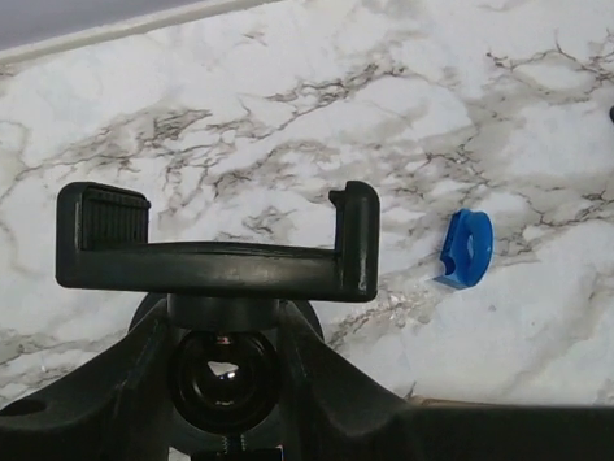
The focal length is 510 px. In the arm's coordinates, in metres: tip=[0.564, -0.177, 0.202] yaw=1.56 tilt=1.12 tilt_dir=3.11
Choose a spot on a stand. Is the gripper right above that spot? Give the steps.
Stand: at (222, 265)
Spot straight below the gripper: (229, 314)
Error right in the image ≈ -0.001 m
Error up in the image ≈ 0.006 m
Image right, in the arm's axes = (cos(yaw), sin(yaw)) = (cos(1.56), sin(1.56)) = (0.011, 1.000)
Image up, in the arm's axes = (-sin(yaw), cos(yaw)) = (-1.000, 0.011)
Move = error right × image right + error up × image up = -0.001 × (0.011, 1.000) + 0.006 × (-1.000, 0.011) = (-0.006, -0.001) m
Target = tip + move = (0.564, -0.177) + (-0.006, -0.001) = (0.558, -0.178) m
Length of the move = √((-0.006)² + (-0.001)²) = 0.006 m
Lined up (within 0.02 m)? 0.006 < 0.02, so yes
